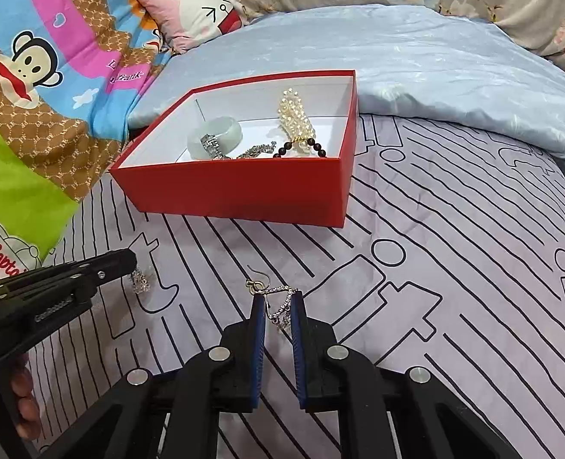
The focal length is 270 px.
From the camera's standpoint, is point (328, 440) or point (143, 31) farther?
point (143, 31)

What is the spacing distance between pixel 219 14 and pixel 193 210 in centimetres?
90.6

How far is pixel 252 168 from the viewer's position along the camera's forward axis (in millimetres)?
178

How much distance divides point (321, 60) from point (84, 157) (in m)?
0.469

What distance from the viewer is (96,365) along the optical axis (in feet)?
0.540

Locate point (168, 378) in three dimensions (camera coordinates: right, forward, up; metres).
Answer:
(-0.035, 0.067, -0.045)

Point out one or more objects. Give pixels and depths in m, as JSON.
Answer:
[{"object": "bed cover", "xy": [449, 292], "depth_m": 0.152}]

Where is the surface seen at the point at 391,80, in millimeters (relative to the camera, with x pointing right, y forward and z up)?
(140, 285, 192)

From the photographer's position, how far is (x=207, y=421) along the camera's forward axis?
51 millimetres

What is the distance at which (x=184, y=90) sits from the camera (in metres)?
0.406

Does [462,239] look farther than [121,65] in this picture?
No

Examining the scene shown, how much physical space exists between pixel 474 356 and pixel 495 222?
0.117 m

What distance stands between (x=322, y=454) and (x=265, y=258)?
14.4cm

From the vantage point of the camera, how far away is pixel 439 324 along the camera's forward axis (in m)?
0.142

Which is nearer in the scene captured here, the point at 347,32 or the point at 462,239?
the point at 462,239

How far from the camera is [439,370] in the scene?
124 millimetres

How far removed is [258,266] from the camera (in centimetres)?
19.8

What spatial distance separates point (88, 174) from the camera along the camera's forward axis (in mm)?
413
